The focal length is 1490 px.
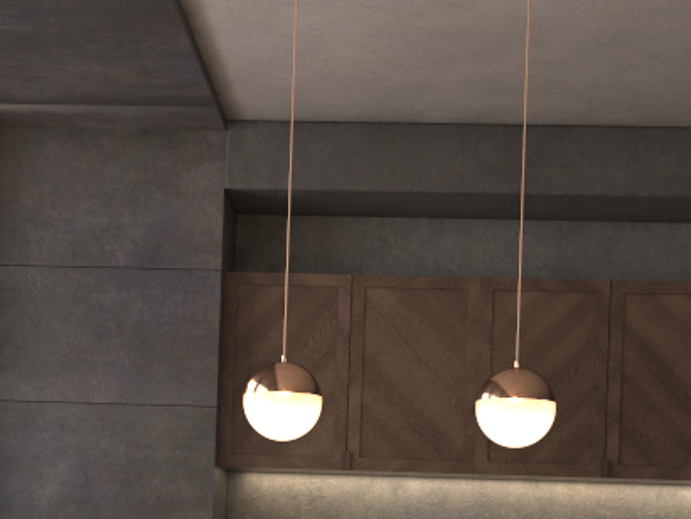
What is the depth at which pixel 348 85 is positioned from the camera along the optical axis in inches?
244

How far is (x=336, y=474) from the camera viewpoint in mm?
6863

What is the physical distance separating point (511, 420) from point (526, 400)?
0.07 meters

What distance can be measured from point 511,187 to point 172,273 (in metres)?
1.51

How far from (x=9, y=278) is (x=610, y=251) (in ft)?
8.96

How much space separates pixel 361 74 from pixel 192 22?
2.63 feet

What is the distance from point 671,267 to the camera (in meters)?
6.99

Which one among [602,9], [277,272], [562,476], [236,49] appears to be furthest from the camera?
[277,272]

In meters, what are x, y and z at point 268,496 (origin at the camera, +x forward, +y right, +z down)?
(6.85, -0.36, 1.09)

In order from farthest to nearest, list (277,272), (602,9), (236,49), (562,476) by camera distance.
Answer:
(277,272), (562,476), (236,49), (602,9)

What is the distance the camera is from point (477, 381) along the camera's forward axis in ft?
21.6

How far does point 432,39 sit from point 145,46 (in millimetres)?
1043

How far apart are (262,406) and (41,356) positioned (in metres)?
2.39

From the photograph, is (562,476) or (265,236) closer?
(562,476)

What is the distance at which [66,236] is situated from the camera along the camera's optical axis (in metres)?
6.63

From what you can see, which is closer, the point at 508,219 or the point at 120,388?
the point at 120,388

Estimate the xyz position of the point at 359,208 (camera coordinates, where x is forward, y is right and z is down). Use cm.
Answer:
(693, 6, -23)

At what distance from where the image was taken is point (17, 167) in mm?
6698

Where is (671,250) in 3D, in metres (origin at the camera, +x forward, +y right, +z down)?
(7.01, 1.50, -0.03)

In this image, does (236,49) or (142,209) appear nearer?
(236,49)

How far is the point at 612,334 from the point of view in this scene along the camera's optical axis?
6.59m

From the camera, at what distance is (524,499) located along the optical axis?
22.3 feet

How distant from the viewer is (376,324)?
664 cm
